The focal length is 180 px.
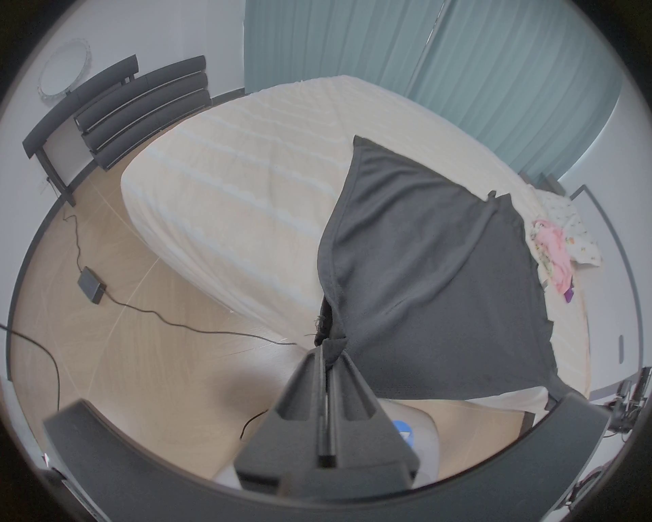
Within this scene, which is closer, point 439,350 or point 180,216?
point 439,350

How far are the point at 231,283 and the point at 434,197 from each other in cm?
37.8

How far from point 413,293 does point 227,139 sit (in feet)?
1.334

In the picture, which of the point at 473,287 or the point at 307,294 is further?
the point at 473,287

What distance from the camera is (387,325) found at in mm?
159

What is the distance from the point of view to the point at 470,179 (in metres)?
0.411

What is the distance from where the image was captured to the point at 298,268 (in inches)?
7.54

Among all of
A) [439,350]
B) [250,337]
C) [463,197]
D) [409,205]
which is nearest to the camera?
[439,350]

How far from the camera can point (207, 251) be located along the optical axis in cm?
20.0

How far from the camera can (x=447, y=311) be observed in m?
0.182

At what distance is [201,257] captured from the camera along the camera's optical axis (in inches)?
8.51

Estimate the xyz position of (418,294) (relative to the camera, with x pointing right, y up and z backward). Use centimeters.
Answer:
(10.5, -3.8, -18.3)

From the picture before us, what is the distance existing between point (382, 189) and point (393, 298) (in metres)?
0.179

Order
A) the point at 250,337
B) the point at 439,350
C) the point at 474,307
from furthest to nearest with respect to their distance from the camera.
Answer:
the point at 250,337
the point at 474,307
the point at 439,350

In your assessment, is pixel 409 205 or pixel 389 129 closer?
pixel 409 205

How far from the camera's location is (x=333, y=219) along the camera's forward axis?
0.733 ft

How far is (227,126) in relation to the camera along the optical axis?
288mm

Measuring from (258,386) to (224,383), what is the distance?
110mm

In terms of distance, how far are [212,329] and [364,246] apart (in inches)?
22.17

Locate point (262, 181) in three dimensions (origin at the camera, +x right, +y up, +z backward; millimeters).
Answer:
(-91, 115, -234)

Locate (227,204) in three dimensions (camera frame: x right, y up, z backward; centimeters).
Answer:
(-12.9, 7.4, -20.7)

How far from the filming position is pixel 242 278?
0.656 ft

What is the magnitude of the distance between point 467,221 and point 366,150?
247 mm
